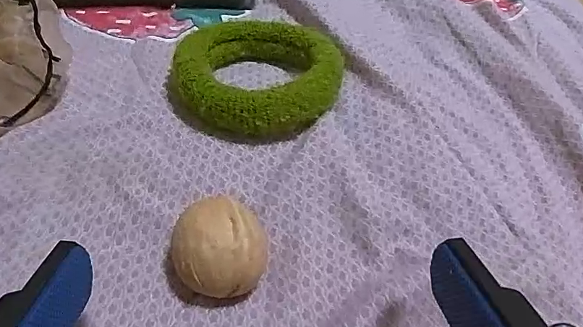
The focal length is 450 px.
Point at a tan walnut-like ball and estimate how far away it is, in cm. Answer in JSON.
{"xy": [218, 235], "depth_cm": 13.9}
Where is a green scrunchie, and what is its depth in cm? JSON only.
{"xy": [286, 108], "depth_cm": 18.1}
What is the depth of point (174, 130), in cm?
18.8
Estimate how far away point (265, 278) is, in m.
0.15
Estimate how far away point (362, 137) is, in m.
0.19
